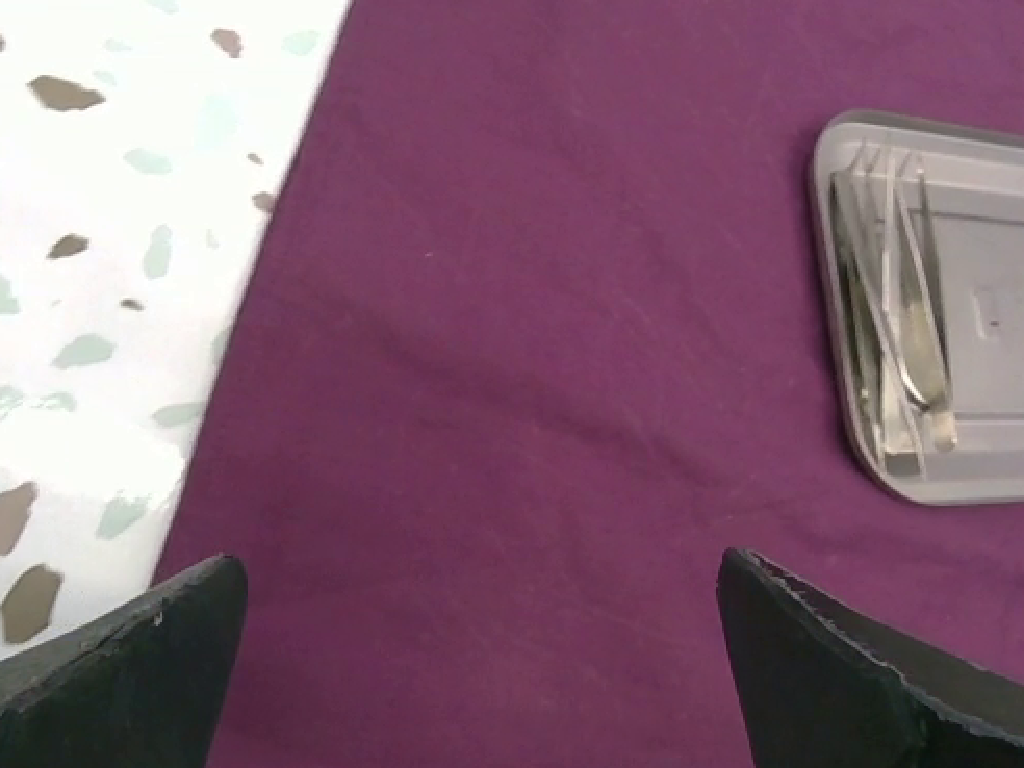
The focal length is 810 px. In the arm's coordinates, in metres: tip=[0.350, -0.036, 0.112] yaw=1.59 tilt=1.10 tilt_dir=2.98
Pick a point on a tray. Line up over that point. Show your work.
Tray: pixel (1002, 269)
Where the gripper would land: (385, 584)
Gap right in the picture: about 0.265 m
Gap up in the picture: about 0.141 m
Picture right, in the arm's axes = (cos(yaw), sin(yaw)) = (cos(1.59), sin(1.59)) = (-0.019, 1.000)
Picture up, in the arm's axes = (-sin(yaw), cos(yaw)) = (-1.000, -0.019)
Move = gap right * picture right + gap up * picture up = 0.265 * (-0.019, 1.000) + 0.141 * (-1.000, -0.019) = (-0.146, 0.262) m
Goal = tip + move = (0.350, -0.036) + (-0.146, 0.262) = (0.204, 0.226) m
Length of the move = sqrt((-0.146)^2 + 0.262^2) = 0.300 m
Lined up before moving (within 0.02 m)? 0.300 >= 0.02, so no
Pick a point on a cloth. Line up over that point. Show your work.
Cloth: pixel (525, 381)
Where the gripper would land: (385, 584)
Gap right in the picture: about 0.043 m
Gap up in the picture: about 0.066 m
Picture right, in the arm's axes = (cos(yaw), sin(yaw)) = (cos(1.59), sin(1.59)) = (-0.019, 1.000)
Picture up, in the arm's axes = (-sin(yaw), cos(yaw)) = (-1.000, -0.019)
Move = gap right * picture right + gap up * picture up = 0.043 * (-0.019, 1.000) + 0.066 * (-1.000, -0.019) = (-0.067, 0.042) m
Goal = tip + move = (0.350, -0.036) + (-0.067, 0.042) = (0.283, 0.006) m
Length of the move = sqrt((-0.067)^2 + 0.042^2) = 0.079 m
Lined up before moving (within 0.02 m)? 0.079 >= 0.02, so no
